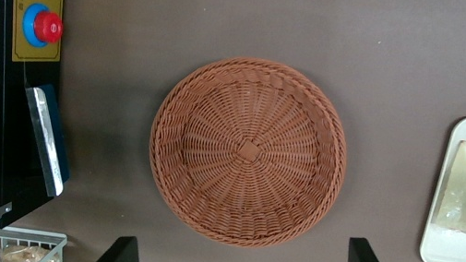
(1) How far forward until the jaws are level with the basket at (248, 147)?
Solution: Around 40.8 cm
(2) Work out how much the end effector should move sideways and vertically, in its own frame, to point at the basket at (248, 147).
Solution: Left by 2.4 cm / down by 4.6 cm
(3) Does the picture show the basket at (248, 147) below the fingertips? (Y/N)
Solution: N
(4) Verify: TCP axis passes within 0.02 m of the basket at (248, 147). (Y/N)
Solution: N
